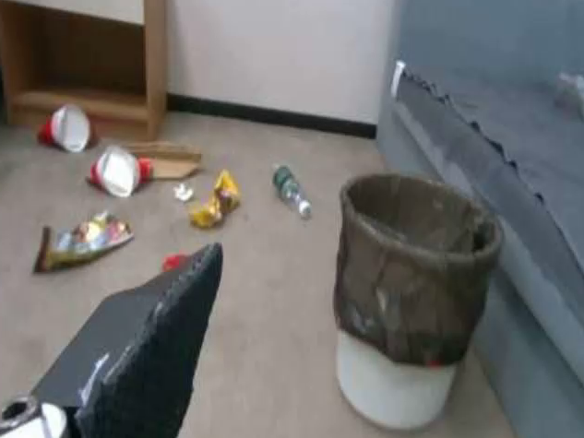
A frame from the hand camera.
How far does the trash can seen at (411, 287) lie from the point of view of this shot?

~24.1 in.

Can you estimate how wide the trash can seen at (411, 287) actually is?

~8.9 in.

